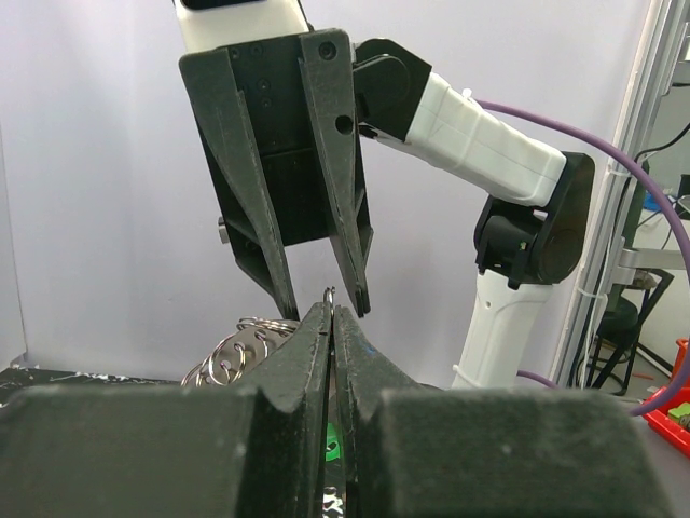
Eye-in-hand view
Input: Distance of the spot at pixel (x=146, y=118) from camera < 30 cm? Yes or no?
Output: no
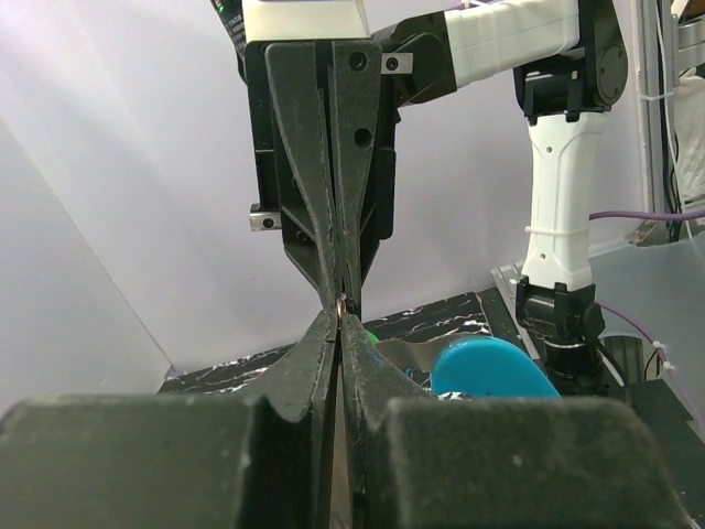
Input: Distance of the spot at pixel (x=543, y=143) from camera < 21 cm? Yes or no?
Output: no
